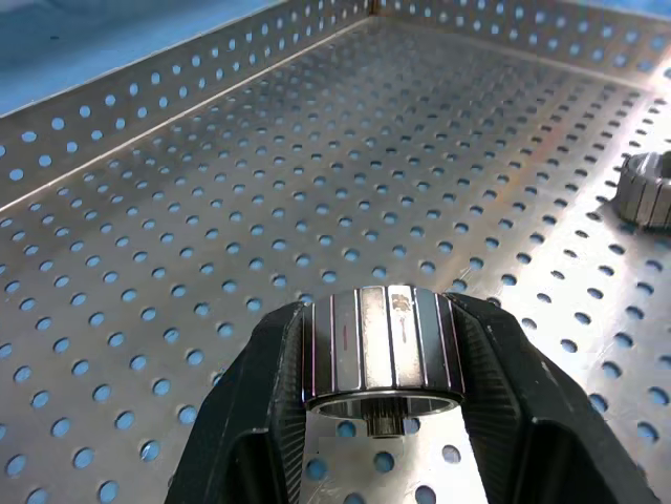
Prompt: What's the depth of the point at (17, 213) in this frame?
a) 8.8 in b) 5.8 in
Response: a

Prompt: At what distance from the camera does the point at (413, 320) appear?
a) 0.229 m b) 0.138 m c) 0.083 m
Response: c

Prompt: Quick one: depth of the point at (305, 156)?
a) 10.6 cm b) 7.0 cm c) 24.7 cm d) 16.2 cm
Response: c

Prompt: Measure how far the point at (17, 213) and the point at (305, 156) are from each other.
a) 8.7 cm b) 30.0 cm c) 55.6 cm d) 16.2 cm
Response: d

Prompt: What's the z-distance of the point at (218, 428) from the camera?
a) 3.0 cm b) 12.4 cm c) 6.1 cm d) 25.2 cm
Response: c

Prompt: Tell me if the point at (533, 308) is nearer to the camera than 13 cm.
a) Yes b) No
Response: b

